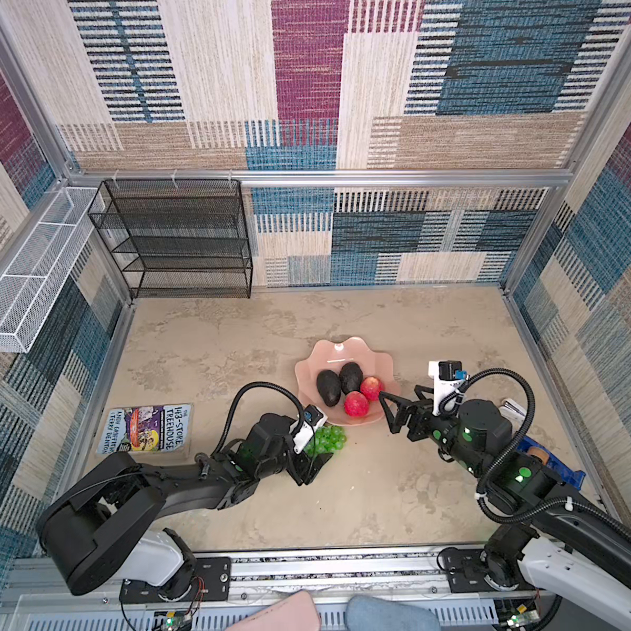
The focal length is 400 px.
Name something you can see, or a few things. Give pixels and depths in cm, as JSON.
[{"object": "red fake apple", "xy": [356, 405], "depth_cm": 90.7}, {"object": "dark avocado in bowl", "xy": [351, 374], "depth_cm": 97.0}, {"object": "aluminium base rail", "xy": [338, 578], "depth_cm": 76.4}, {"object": "black mesh shelf rack", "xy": [170, 238], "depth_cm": 112.9}, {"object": "blue denim object front", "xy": [366, 608], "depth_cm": 69.3}]
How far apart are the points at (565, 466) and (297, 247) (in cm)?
83.8
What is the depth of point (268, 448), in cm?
68.9
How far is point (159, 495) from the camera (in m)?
0.468
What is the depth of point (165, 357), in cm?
108.0
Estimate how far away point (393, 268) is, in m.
1.233
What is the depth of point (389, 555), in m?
0.786
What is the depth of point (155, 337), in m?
1.129
